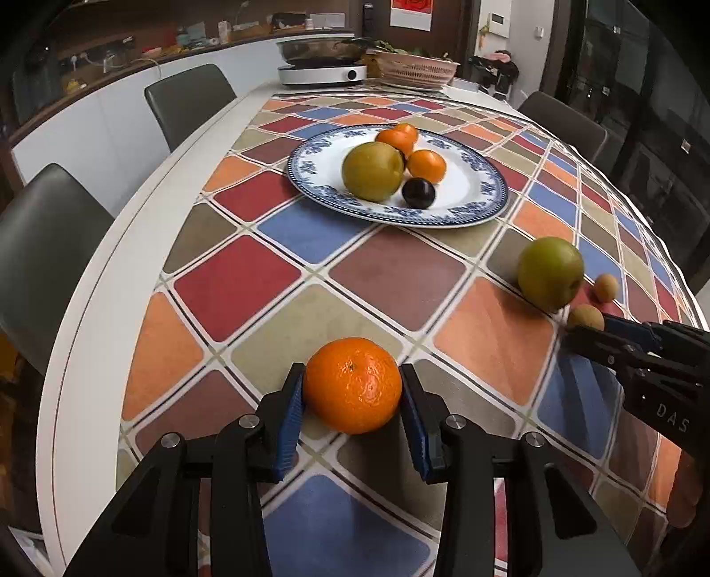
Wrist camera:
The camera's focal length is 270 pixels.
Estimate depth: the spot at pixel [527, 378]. About 12.7 centimeters from the camera.
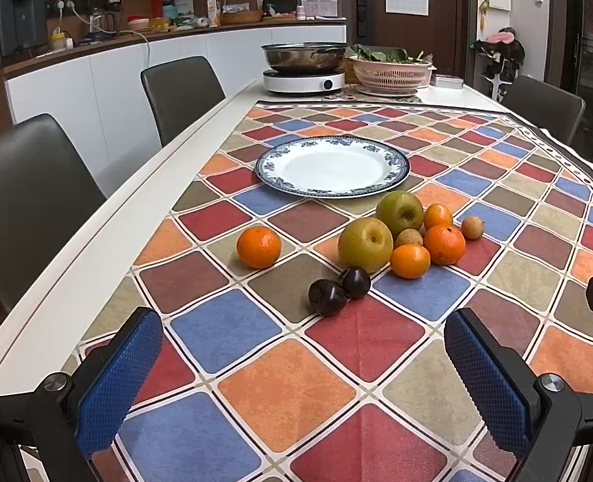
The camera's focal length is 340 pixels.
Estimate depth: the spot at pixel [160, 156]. About 56.8 centimeters from the camera.
